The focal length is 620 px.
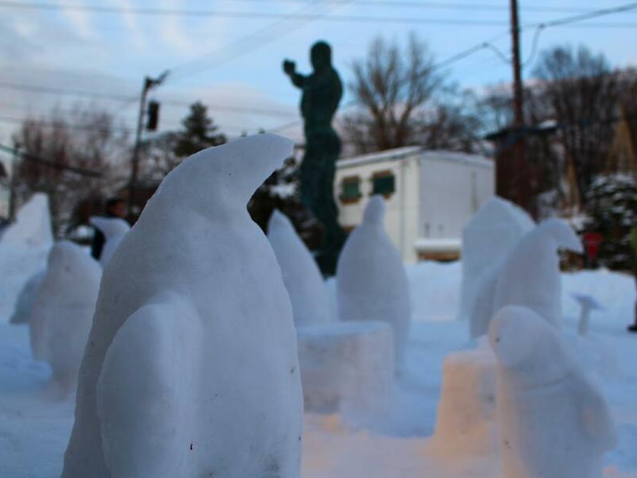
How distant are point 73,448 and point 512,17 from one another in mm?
14204

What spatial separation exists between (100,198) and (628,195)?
61.4 feet

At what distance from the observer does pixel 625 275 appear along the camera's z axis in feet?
41.4

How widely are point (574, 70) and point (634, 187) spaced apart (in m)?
11.7

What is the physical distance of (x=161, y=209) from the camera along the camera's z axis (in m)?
1.72

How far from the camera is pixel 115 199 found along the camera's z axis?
646 centimetres

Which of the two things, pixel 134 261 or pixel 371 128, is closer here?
pixel 134 261

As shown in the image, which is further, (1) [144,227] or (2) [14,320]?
(2) [14,320]

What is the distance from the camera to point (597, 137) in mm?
25893

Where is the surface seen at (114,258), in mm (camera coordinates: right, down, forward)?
(-571, 55, 1747)

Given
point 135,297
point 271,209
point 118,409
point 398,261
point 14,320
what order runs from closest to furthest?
point 118,409 < point 135,297 < point 398,261 < point 14,320 < point 271,209

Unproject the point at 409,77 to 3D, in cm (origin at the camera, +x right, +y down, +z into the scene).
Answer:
(349, -622, 2399)

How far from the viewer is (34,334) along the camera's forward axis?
439 cm

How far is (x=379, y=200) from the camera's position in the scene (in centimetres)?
561

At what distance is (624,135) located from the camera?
71.9ft

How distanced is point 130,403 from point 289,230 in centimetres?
399

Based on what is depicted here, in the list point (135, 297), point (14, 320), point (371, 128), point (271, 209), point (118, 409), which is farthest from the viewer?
point (371, 128)

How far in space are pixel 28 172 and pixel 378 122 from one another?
45.4 ft

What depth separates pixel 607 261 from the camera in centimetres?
1643

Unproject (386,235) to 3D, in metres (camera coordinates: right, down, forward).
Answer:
(0.60, -0.03, 5.51)

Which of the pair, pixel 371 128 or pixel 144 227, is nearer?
pixel 144 227

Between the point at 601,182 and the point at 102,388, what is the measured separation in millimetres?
19007

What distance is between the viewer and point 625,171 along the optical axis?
839 inches
